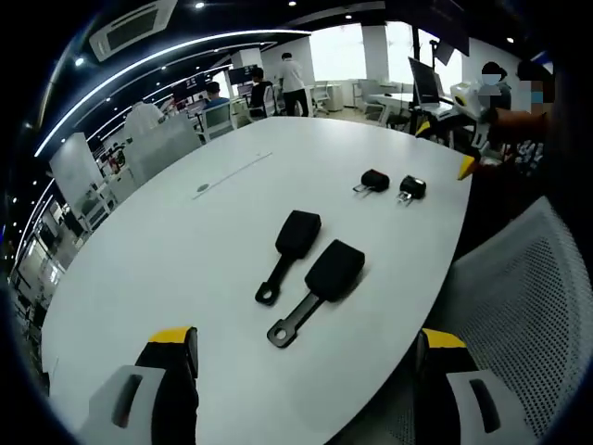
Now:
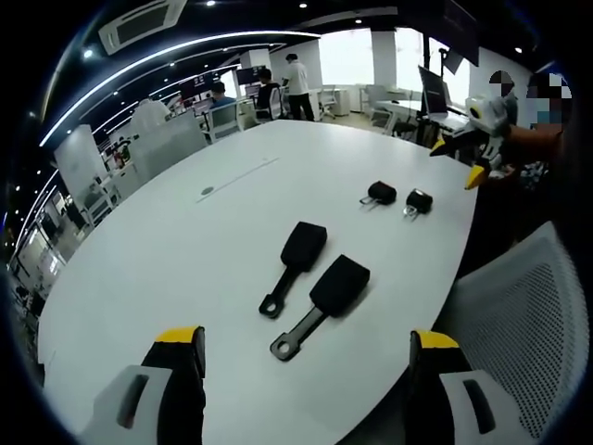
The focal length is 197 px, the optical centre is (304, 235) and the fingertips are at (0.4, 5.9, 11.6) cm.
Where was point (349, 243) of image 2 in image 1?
[344, 229]
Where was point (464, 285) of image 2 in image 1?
[462, 265]
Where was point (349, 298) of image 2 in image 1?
[345, 283]
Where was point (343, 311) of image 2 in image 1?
[339, 296]
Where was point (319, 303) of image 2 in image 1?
[315, 289]
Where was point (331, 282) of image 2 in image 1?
[326, 268]
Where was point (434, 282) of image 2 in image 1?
[430, 262]
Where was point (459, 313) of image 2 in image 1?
[457, 291]
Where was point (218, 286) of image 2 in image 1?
[213, 279]
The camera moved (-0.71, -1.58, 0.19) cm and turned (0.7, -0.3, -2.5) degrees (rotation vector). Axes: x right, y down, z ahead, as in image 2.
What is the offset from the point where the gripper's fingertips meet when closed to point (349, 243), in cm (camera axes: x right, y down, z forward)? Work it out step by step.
Same point in image 1: (344, 229)
Lens distortion: small
Without the rotation = (344, 229) rotated by (-0.7, 0.3, 2.5) degrees = (345, 233)
Parallax in y = 233 − 243 = -10 px
Pixels from centre = 233 − 235 = -2 px
Depth = (focal length × move down − pixels from centre × move ahead) ÷ parallax = (197 × (-1.58) − (-2) × 0.19) ÷ (-10) = (-311.26 − (-0.38)) ÷ (-10) = -310.88 ÷ (-10) = 31.1 cm
Right of the camera = (x − centre x) × depth ÷ focal length = (349 − 304) × 31.1 ÷ 197 = 7.1 cm
Down from the camera = (y − centre y) × depth ÷ focal length = (243 − 235) × 31.1 ÷ 197 = 1.3 cm
Offset = (right, down, depth) − fingertips = (7.1, 1.3, 31.1) − (0.4, 5.9, 11.6) = (6.7, -4.6, 19.5) cm
Between the fingers? no
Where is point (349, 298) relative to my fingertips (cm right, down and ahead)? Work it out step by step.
Same point in image 1: (345, 283)
Lens distortion: too large to triangulate
Estimated depth ≈ 22.5 cm
Right of the camera ≈ 5.4 cm
Down from the camera ≈ 7.7 cm
Offset = (right, down, depth) − fingertips = (5.4, 7.7, 22.5) − (0.4, 5.9, 11.6) = (5.0, 1.8, 10.9) cm
Between the fingers? no
